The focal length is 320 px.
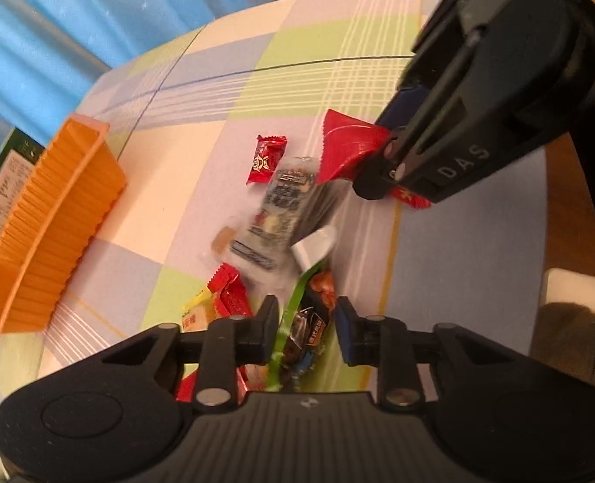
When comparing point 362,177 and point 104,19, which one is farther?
point 104,19

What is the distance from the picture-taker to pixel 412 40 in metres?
0.23

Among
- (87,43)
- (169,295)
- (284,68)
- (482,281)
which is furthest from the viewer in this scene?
(87,43)

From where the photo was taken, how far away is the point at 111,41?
2.126 ft

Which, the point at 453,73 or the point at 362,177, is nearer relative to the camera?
the point at 453,73

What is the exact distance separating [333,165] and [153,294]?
173 millimetres

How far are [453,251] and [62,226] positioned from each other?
1.073 ft

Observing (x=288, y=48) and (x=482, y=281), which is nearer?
(x=482, y=281)

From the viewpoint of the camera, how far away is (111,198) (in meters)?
0.30

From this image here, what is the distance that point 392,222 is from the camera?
0.18 m

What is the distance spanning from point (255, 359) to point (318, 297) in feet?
0.22

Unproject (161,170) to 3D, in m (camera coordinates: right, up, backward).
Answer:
(-0.136, 0.069, -0.299)

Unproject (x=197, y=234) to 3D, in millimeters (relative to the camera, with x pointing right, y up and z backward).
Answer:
(-77, 5, -242)

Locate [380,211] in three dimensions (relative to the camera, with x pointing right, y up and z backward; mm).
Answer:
(48, 17, -185)

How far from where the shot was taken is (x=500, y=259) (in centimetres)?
14.4

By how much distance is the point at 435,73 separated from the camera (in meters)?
0.14

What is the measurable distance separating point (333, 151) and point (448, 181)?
0.08m

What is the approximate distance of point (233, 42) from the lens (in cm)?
36.1

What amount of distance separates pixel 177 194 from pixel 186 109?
0.12 meters

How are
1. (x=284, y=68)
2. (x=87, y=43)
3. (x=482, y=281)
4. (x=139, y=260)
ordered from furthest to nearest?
(x=87, y=43) > (x=284, y=68) > (x=139, y=260) > (x=482, y=281)

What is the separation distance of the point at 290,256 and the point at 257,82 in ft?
0.69

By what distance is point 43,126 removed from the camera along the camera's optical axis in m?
0.62

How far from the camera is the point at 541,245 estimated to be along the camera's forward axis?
0.14 m
